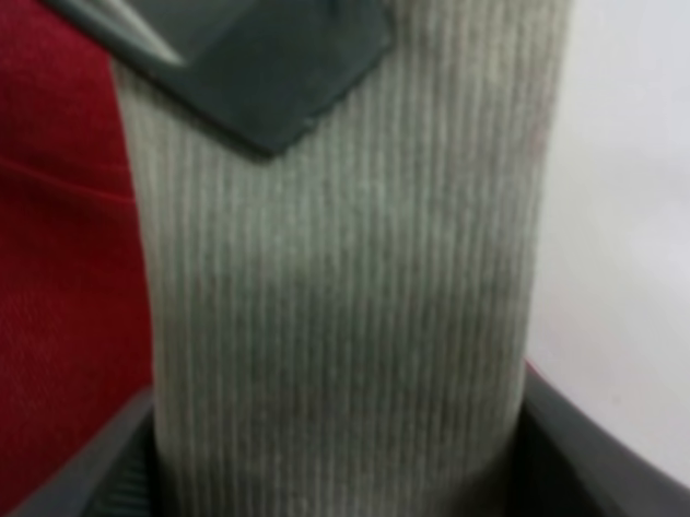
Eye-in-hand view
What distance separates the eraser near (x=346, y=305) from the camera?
Around 86 millimetres.

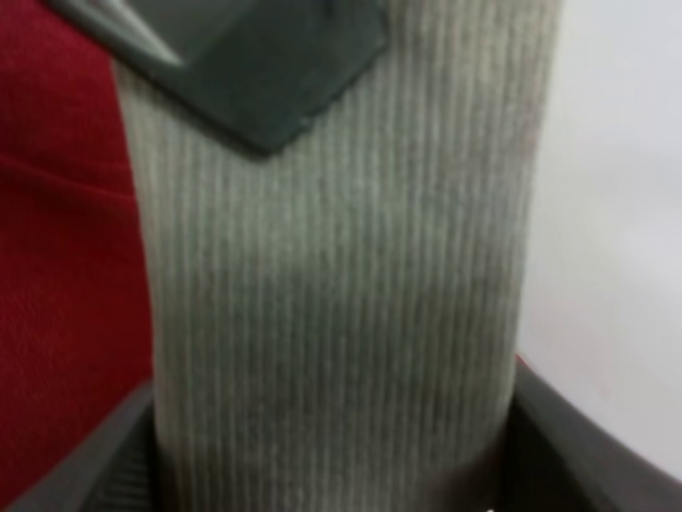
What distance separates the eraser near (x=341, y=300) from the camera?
Around 88 millimetres.

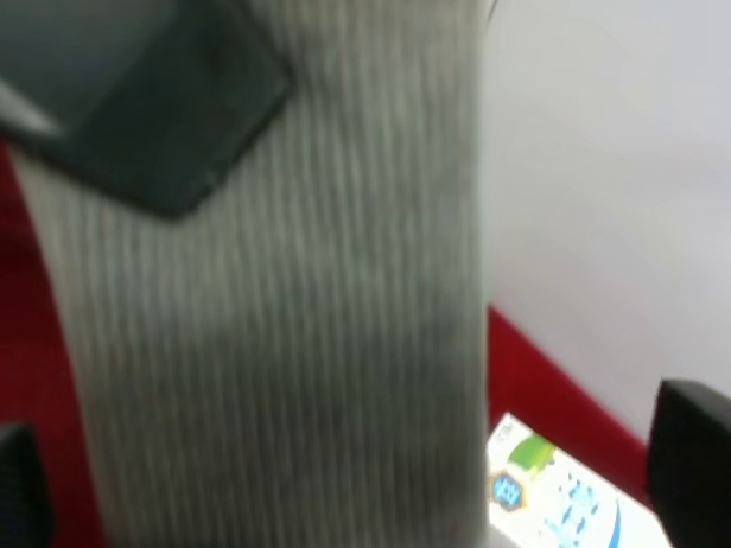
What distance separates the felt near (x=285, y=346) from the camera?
Around 88 millimetres.

